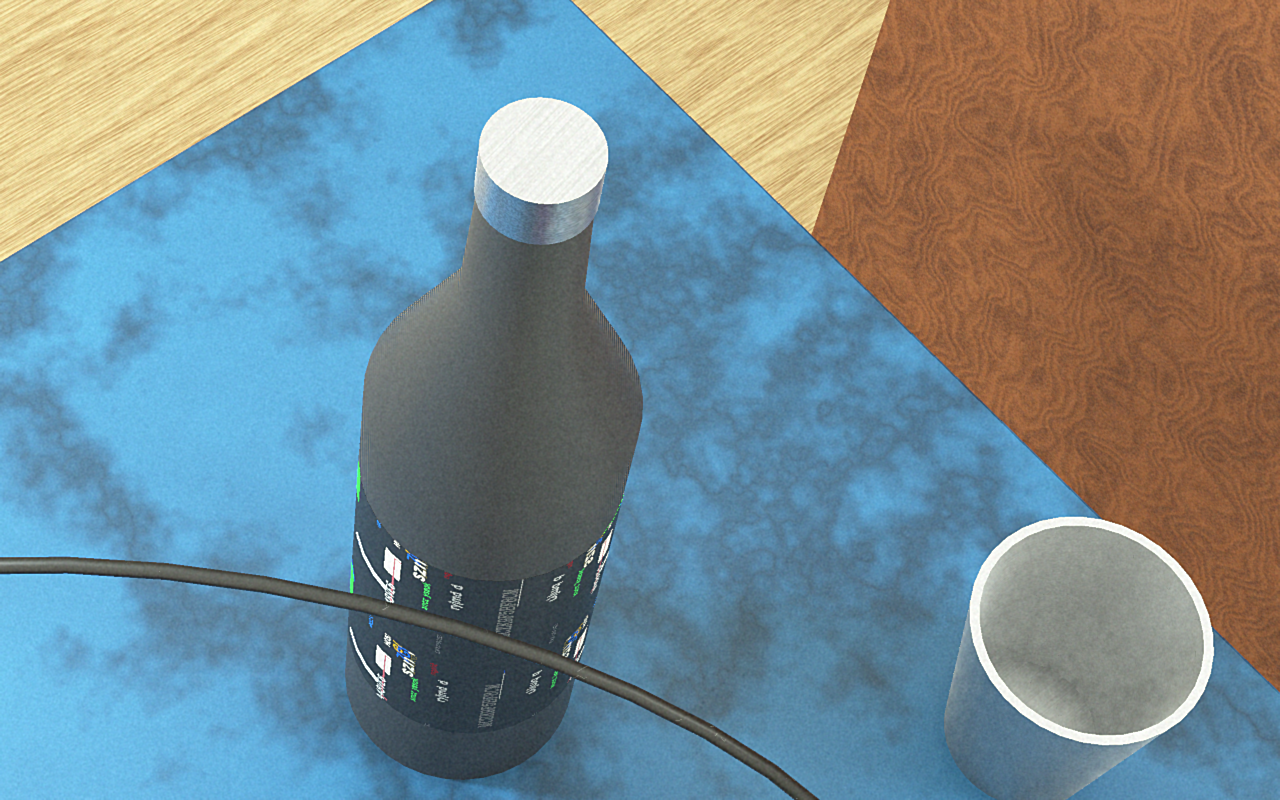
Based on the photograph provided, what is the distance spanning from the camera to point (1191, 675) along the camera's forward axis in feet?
2.58

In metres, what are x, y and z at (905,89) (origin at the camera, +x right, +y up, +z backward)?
(0.147, 0.172, -1.394)

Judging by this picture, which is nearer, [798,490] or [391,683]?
[391,683]

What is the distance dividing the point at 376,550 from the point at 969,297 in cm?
79.9

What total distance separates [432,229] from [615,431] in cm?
27.9

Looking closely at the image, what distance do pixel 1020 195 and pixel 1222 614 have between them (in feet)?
0.91

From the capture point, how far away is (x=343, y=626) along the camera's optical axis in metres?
0.84

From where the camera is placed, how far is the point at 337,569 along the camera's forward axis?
0.85 metres

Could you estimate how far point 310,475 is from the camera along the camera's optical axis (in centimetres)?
87.1

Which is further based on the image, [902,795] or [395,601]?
[902,795]

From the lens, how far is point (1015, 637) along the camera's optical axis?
852 mm

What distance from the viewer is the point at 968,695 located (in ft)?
2.63

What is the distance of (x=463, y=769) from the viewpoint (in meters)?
0.81

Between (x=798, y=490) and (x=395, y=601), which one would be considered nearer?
(x=395, y=601)

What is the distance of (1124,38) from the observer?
1.23 meters

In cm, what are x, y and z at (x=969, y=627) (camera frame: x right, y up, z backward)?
(10.2, -7.1, -78.1)

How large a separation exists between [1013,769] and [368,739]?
0.21m
